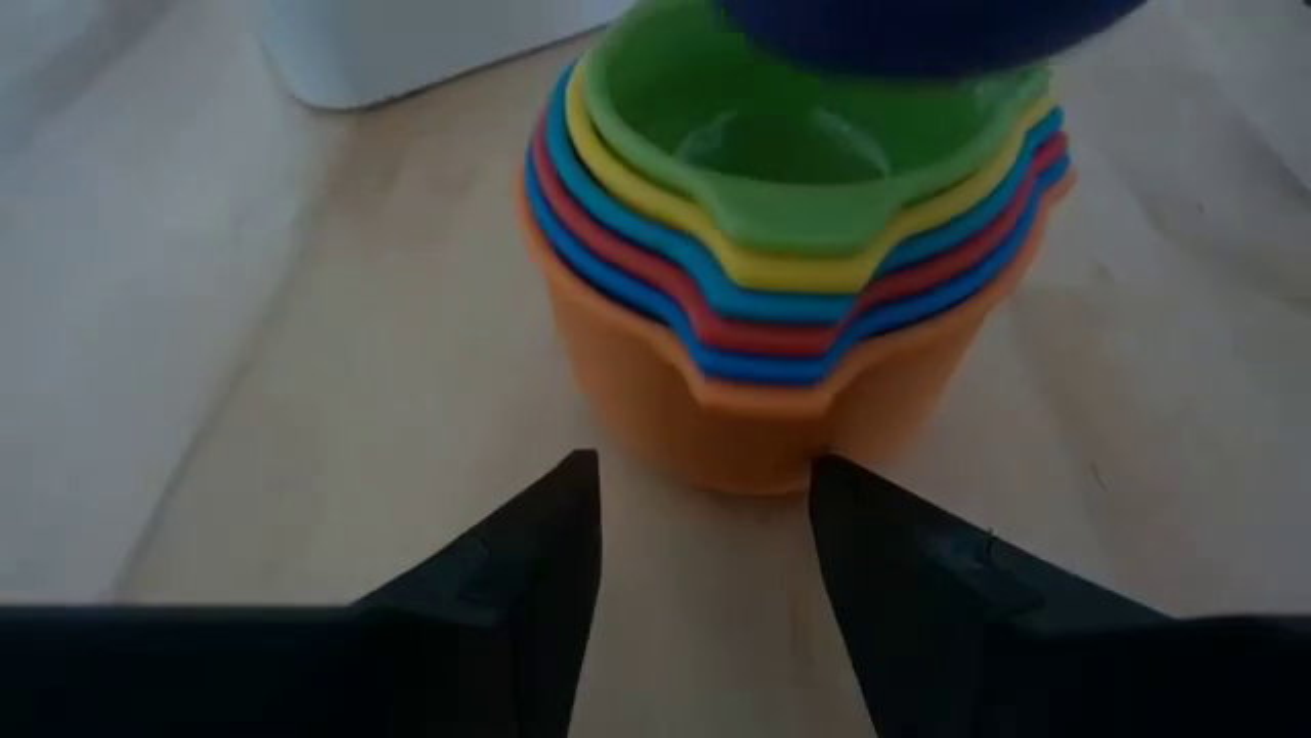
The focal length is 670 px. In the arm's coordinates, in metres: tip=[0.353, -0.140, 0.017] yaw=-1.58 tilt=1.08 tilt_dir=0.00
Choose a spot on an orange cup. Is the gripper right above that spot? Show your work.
Orange cup: at (734, 437)
Going straight down, the gripper lands at: (721, 491)
Offset right in the image ~ 0.002 m
Offset up in the image ~ 0.006 m
Image right, in the arm's axes = (cos(yaw), sin(yaw)) = (cos(-1.58), sin(-1.58)) = (-0.009, -1.000)
Image up, in the arm's axes = (-sin(yaw), cos(yaw)) = (1.000, -0.009)
Move = offset right * image right + offset up * image up = 0.002 * (-0.009, -1.000) + 0.006 * (1.000, -0.009) = (0.006, -0.002) m
Target = tip + move = (0.353, -0.140) + (0.006, -0.002) = (0.359, -0.142) m
Length of the move = sqrt(0.006**2 + (-0.002)**2) = 0.006 m
Lined up (within 0.02 m)? 0.006 < 0.02, so yes
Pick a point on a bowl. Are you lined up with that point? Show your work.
Bowl: at (804, 152)
Going straight down, the gripper lands at: (721, 491)
Offset right in the image ~ 0.015 m
Offset up in the image ~ 0.044 m
Image right, in the arm's axes = (cos(yaw), sin(yaw)) = (cos(-1.58), sin(-1.58)) = (-0.009, -1.000)
Image up, in the arm's axes = (-sin(yaw), cos(yaw)) = (1.000, -0.009)
Move = offset right * image right + offset up * image up = 0.015 * (-0.009, -1.000) + 0.044 * (1.000, -0.009) = (0.044, -0.015) m
Target = tip + move = (0.353, -0.140) + (0.044, -0.015) = (0.397, -0.155) m
Length of the move = sqrt(0.044**2 + (-0.015)**2) = 0.046 m
Lined up (within 0.02 m)? 0.046 >= 0.02, so no
